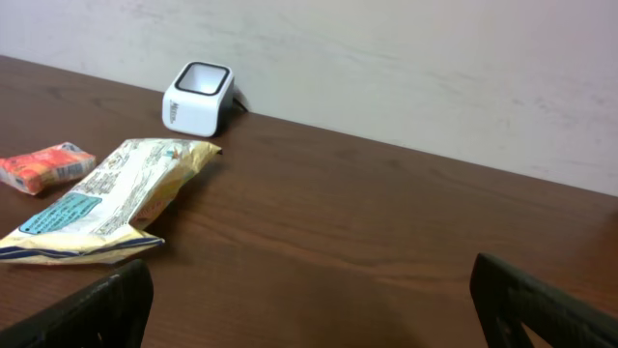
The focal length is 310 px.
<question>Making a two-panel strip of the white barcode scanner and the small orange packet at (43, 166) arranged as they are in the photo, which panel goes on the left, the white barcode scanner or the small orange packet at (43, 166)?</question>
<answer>the small orange packet</answer>
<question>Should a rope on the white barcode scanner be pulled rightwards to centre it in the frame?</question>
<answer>yes</answer>
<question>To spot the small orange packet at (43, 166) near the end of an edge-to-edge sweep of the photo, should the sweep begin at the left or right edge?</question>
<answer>right</answer>
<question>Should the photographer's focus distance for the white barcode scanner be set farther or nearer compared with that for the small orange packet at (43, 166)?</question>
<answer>farther</answer>
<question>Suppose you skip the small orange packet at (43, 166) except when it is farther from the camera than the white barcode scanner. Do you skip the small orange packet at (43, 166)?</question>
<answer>yes</answer>
